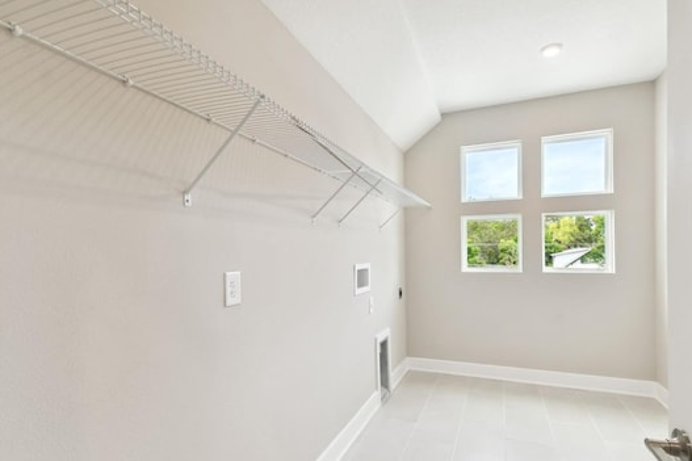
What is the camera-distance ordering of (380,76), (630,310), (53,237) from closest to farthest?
(53,237), (380,76), (630,310)

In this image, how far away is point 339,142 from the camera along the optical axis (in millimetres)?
2227

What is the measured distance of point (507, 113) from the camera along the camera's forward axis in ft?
11.1

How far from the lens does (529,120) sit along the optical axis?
3301mm

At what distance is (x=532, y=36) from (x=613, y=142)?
146cm

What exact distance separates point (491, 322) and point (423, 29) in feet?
8.88

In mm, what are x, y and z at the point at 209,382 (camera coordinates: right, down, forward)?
(-485, 549, 1205)

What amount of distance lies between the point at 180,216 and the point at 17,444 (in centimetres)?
66

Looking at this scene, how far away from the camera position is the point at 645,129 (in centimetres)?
292

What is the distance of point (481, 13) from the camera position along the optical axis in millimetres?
2088

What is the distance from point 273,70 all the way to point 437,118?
238 cm

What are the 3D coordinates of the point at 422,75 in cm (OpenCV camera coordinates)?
(62, -124, 275)

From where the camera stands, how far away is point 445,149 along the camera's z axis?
361cm

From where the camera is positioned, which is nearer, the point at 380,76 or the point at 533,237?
the point at 380,76

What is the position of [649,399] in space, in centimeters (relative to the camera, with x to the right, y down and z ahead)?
(266, 149, 277)

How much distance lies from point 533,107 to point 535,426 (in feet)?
9.34

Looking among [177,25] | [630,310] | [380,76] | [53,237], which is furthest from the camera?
[630,310]

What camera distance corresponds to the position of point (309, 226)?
6.13 ft

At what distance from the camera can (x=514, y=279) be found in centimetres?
330

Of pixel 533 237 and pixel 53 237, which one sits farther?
pixel 533 237

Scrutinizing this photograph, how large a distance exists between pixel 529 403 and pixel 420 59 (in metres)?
2.95

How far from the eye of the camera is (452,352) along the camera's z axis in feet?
11.5

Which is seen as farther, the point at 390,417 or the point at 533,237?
the point at 533,237
